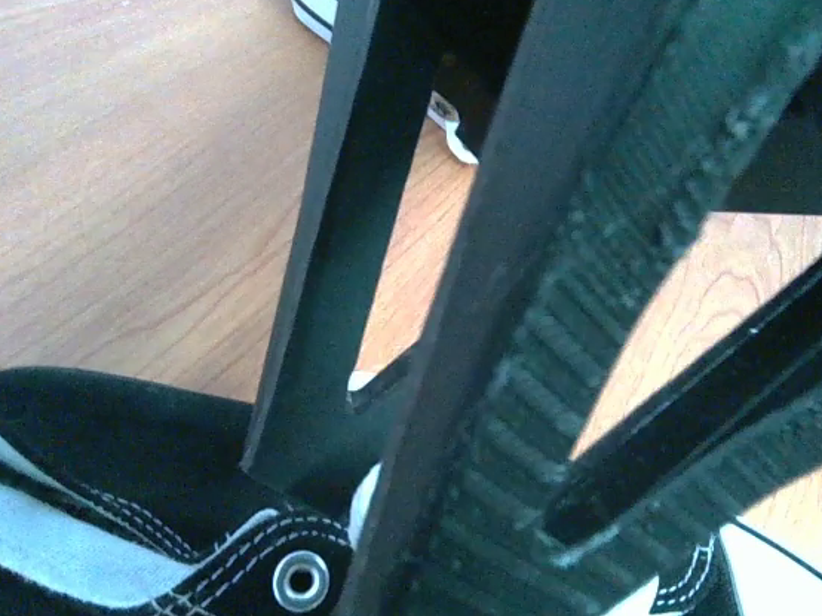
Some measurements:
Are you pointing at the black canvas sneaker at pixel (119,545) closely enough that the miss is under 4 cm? no
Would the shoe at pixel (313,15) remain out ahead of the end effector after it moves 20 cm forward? yes
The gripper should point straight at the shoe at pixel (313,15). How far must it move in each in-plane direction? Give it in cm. 6.6 cm left, then 9.9 cm up
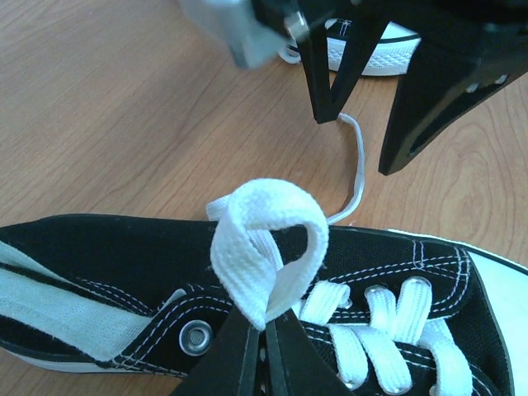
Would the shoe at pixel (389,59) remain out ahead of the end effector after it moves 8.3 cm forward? yes
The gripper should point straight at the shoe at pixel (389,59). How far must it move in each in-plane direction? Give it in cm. 9.3 cm right, then 6.6 cm up
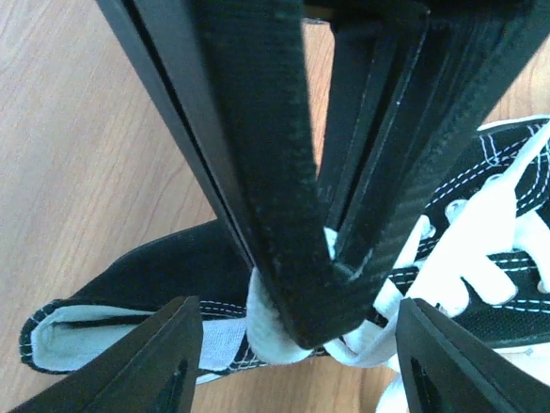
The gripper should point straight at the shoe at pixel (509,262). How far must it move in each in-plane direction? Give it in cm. 6.5 cm right, then 0.3 cm up
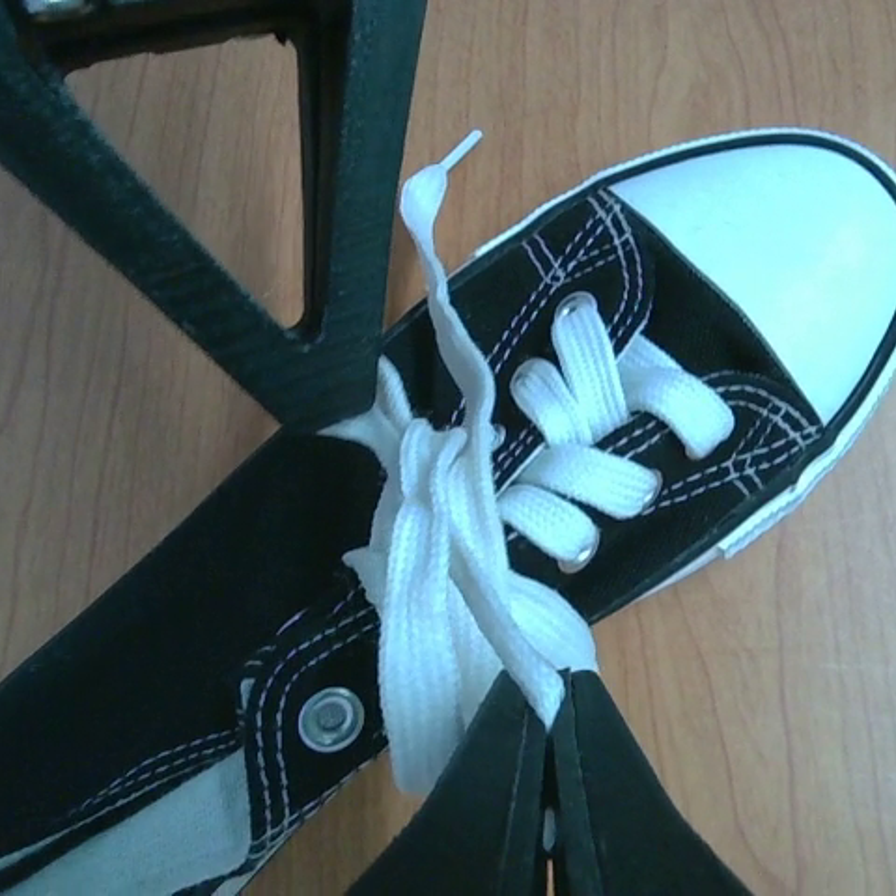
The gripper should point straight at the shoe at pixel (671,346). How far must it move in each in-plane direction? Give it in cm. 2.4 cm right, then 2.9 cm up
